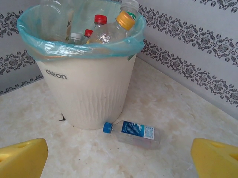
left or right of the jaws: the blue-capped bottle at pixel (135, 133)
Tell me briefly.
Going by the photo, right.
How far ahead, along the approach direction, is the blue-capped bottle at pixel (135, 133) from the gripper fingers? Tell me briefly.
About 0.239 metres.
